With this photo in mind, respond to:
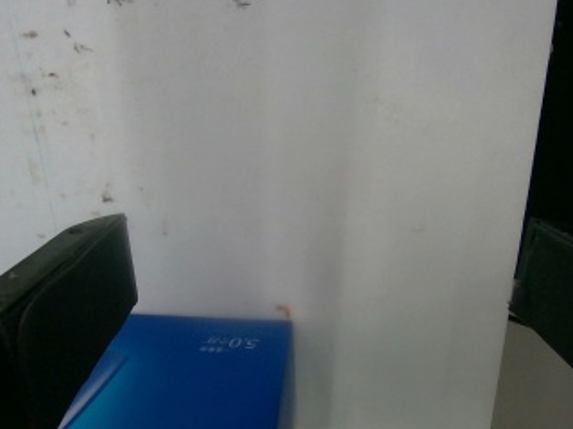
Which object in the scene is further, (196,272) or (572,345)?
(196,272)

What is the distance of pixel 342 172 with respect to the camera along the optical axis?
231mm

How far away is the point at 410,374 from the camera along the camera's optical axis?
268mm

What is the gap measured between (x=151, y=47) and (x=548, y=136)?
328 mm

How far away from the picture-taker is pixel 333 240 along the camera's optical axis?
9.60 inches

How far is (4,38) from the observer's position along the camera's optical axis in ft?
0.739

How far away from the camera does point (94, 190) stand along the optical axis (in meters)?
0.248

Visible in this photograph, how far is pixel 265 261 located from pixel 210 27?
0.142 meters

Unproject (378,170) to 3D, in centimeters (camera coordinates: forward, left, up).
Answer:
(22.9, -5.4, 2.6)

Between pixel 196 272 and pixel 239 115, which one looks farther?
pixel 196 272

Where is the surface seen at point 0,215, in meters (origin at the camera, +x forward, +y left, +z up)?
(0.260, 0.193, -0.001)

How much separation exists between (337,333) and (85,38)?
240 millimetres

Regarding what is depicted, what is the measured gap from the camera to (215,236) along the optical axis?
0.250 m

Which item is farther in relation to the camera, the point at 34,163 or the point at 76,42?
the point at 34,163

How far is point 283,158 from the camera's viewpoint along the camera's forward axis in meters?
0.232

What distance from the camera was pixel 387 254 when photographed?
24.4 centimetres

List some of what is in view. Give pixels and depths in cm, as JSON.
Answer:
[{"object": "box", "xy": [192, 376], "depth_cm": 20.8}]

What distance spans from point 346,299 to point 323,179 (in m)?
0.082
